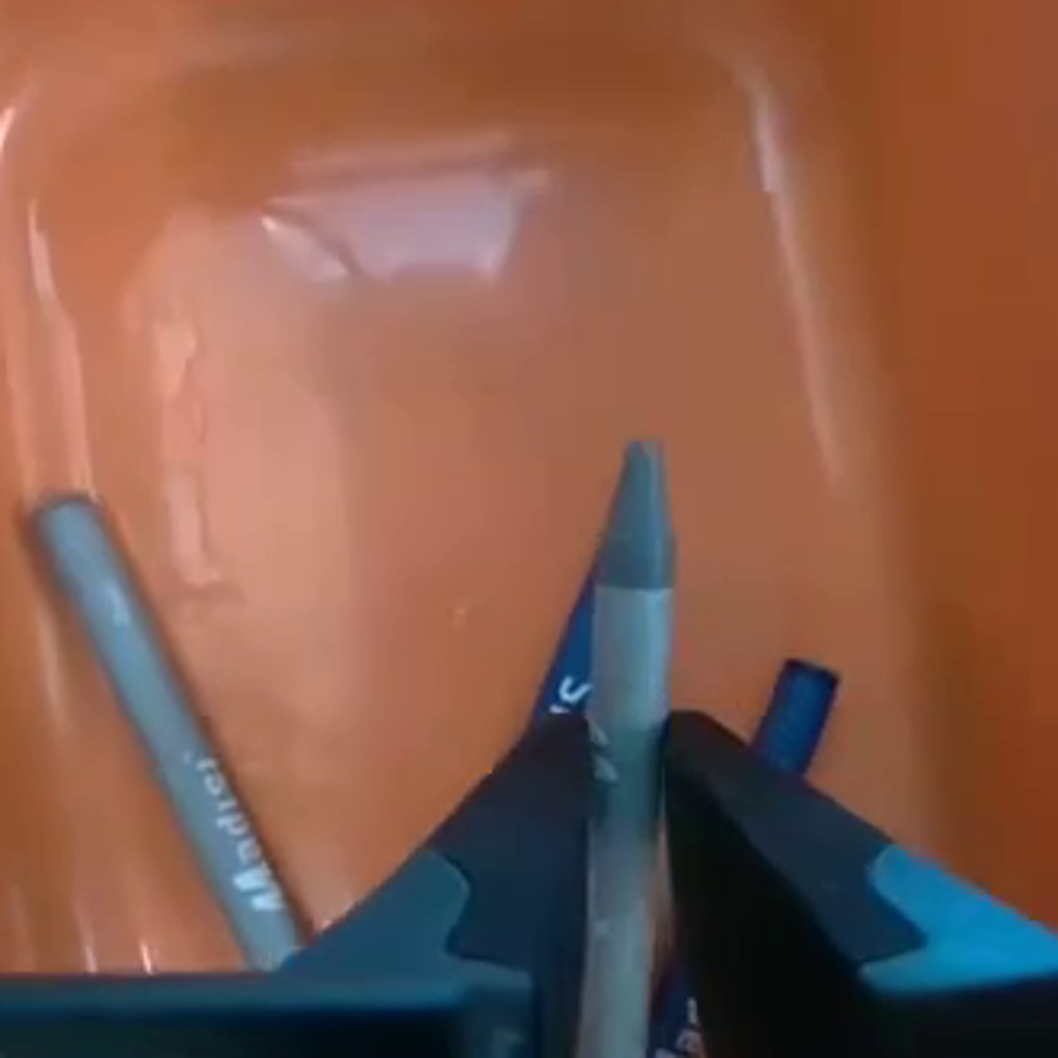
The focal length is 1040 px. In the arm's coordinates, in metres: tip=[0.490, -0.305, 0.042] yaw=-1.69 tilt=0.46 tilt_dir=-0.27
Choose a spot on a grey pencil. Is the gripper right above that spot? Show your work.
Grey pencil: at (634, 592)
Where the gripper would land: (598, 737)
Gap right in the picture ≈ -0.001 m
Gap up in the picture ≈ 0.017 m
Picture right, in the arm's axes = (cos(yaw), sin(yaw)) = (cos(-1.69), sin(-1.69)) = (-0.119, -0.993)
Picture up, in the arm's axes = (-sin(yaw), cos(yaw)) = (0.993, -0.119)
Move = gap right × picture right + gap up × picture up = -0.001 × (-0.119, -0.993) + 0.017 × (0.993, -0.119) = (0.017, -0.001) m
Goal = tip + move = (0.490, -0.305) + (0.017, -0.001) = (0.507, -0.306) m
Distance to move = √(0.017² + (-0.001)²) = 0.017 m
Lined up (within 0.02 m)? 0.017 < 0.02, so yes
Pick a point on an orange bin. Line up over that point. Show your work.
Orange bin: at (1030, 417)
Where the gripper would land: (598, 737)
Gap right in the picture ≈ 0.043 m
Gap up in the picture ≈ 0.036 m
Picture right, in the arm's axes = (cos(yaw), sin(yaw)) = (cos(-1.69), sin(-1.69)) = (-0.119, -0.993)
Picture up, in the arm's axes = (-sin(yaw), cos(yaw)) = (0.993, -0.119)
Move = gap right × picture right + gap up × picture up = 0.043 × (-0.119, -0.993) + 0.036 × (0.993, -0.119) = (0.031, -0.047) m
Goal = tip + move = (0.490, -0.305) + (0.031, -0.047) = (0.521, -0.352) m
Distance to move = √(0.031² + (-0.047)²) = 0.056 m
Lined up before the move (within 0.02 m)? 0.056 ≥ 0.02, so no
